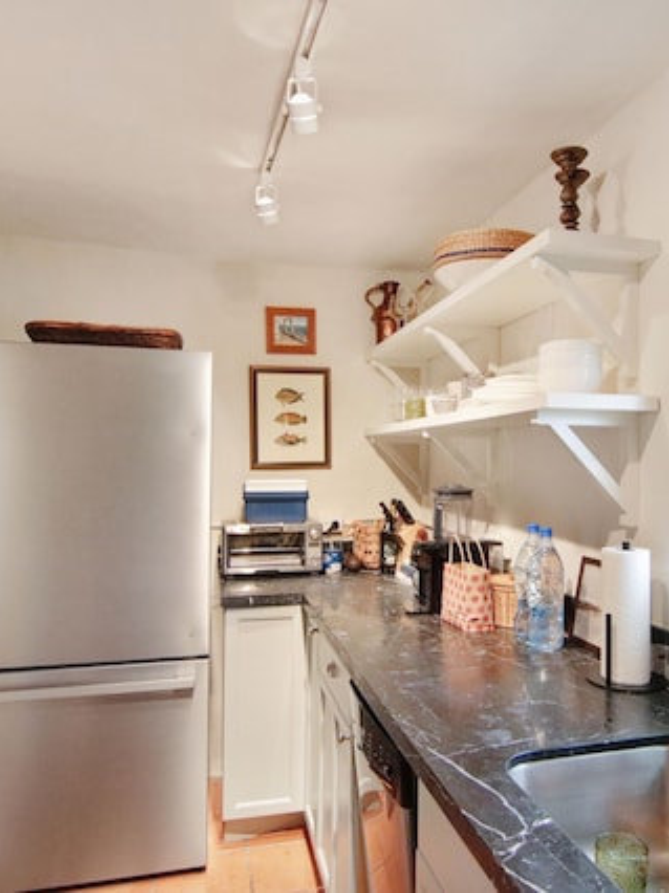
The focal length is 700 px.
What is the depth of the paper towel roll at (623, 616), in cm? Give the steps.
Edges: (626, 542), (626, 689)
Physical size ≈ 32.0 cm
Apparent size = 689 − 542 = 147 px
Distance = focal length × physical size ÷ apparent size = 700 × 32.0 ÷ 147 = 152.4 cm
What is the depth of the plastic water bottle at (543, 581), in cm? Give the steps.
Edges: (545, 526), (545, 651)
Physical size ≈ 33.5 cm
Apparent size = 651 − 526 = 125 px
Distance = focal length × physical size ÷ apparent size = 700 × 33.5 ÷ 125 = 187.6 cm
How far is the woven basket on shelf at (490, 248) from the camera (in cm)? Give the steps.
Edges: (434, 250), (533, 237)
Physical size ≈ 28.0 cm
Apparent size = √((533 − 434)² + (250 − 237)²) = 100 px
Distance = focal length × physical size ÷ apparent size = 700 × 28.0 ÷ 100 = 196.0 cm
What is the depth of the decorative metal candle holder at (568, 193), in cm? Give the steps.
Edges: (568, 145), (575, 231)
Physical size ≈ 21.6 cm
Apparent size = √((575 − 568)² + (231 − 145)²) = 86 px
Distance = focal length × physical size ÷ apparent size = 700 × 21.6 ÷ 86 = 175.8 cm
